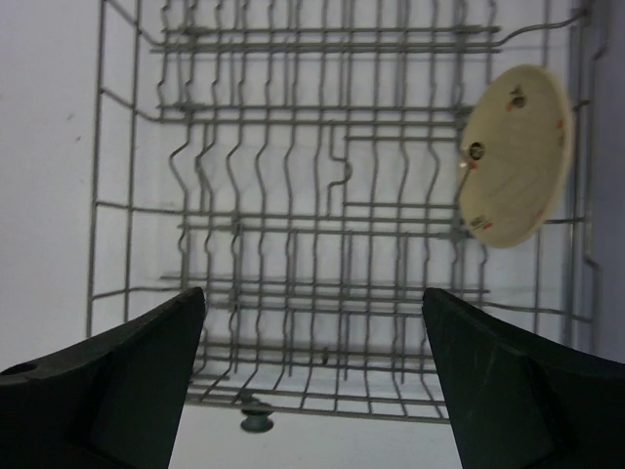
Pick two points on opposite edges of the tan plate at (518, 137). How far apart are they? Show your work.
True span ≈ 14.7 cm
Edge pixels: (511, 246), (521, 65)
Span in pixels = √((521 - 511)² + (246 - 65)²) = 181 px
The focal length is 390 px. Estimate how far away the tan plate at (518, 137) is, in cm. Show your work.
Depth = focal length · true span / span in pixels = 390 · 14.7 / 181 = 31.7 cm
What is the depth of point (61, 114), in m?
0.43
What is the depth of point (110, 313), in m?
0.42
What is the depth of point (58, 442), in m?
0.07
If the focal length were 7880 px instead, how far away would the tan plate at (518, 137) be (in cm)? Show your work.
Depth = focal length · true span / span in pixels = 7880 · 14.7 / 181 = 640.0 cm
